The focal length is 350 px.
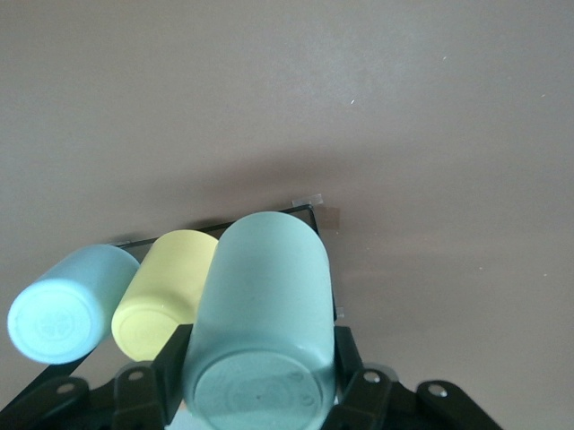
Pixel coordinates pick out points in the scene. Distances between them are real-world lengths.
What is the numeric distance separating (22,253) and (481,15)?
520 millimetres

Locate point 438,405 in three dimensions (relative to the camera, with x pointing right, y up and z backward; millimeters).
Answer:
(42, -54, -98)

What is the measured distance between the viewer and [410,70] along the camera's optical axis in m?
0.316

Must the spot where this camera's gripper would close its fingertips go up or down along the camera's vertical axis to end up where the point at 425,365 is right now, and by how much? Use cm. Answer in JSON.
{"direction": "down", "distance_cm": 11.5}

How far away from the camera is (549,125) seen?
0.324 metres

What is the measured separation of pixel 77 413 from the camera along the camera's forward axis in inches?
3.96

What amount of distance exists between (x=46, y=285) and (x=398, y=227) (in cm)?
30.4

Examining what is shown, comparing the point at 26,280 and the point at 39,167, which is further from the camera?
the point at 26,280

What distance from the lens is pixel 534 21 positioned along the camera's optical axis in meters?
0.301

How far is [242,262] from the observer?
16.8 centimetres

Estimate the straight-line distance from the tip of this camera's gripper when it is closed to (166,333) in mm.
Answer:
89

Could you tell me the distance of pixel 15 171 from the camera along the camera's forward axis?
35.8 cm

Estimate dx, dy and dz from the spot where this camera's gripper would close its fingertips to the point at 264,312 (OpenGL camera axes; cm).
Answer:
(0.1, 2.2, 2.8)

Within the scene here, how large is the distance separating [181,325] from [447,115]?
299mm

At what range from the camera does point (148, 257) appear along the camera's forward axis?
0.869 feet

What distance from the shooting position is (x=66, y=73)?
12.95 inches

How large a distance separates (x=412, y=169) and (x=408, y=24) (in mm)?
130

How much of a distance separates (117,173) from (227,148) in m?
0.117

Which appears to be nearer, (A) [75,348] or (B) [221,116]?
(A) [75,348]

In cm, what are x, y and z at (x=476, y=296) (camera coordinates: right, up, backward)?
(20.4, -8.8, -37.6)

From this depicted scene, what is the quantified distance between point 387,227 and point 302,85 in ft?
0.542

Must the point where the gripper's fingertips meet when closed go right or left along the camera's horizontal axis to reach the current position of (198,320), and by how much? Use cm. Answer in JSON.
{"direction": "left", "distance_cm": 2.8}

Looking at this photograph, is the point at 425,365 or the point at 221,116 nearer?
the point at 221,116

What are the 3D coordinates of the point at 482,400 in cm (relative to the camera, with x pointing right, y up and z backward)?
(23.2, -22.2, -41.3)

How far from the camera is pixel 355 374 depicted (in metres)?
0.114

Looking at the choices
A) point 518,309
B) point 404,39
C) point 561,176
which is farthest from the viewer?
point 518,309

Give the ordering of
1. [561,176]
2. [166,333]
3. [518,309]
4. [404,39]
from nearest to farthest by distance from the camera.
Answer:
[166,333] → [404,39] → [561,176] → [518,309]
